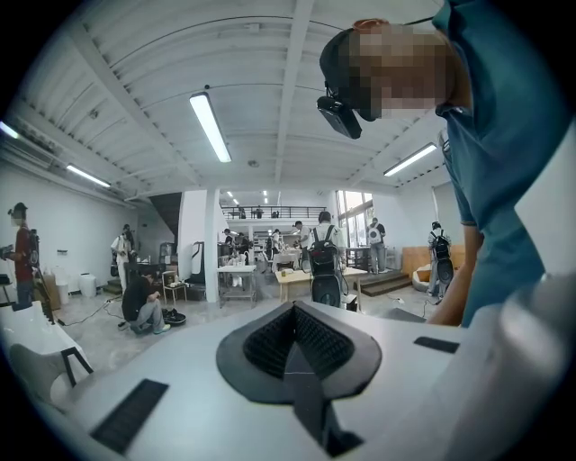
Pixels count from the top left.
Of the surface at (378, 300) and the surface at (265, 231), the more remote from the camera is the surface at (265, 231).
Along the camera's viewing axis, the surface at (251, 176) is 288 centimeters out.
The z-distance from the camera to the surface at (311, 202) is 497 centimeters.
